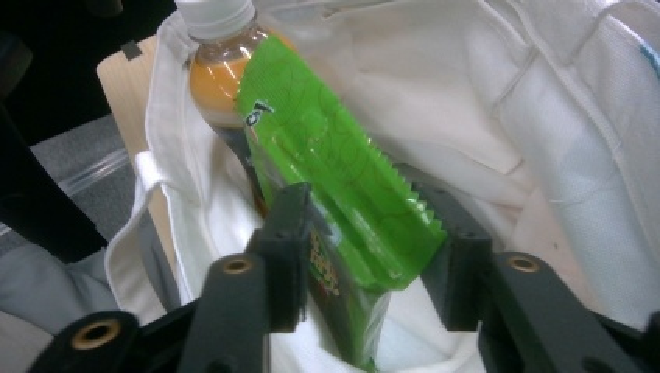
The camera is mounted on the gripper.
Compute the depth of the spot at [172, 30] in camera coordinates. Roughly is fine.
234 mm
From where this photo was taken, how far away is the spot at [371, 86]? Roughly is fine.
303 mm
50 mm — is the spot at [441, 237] closer than that to the camera? (Y/N)
N
Please report the distance between the lens and the spot at [593, 209]. Roughly is fine.
128 mm
The spot at [506, 17] is how far from the camera? Roughly is fine.
170 mm
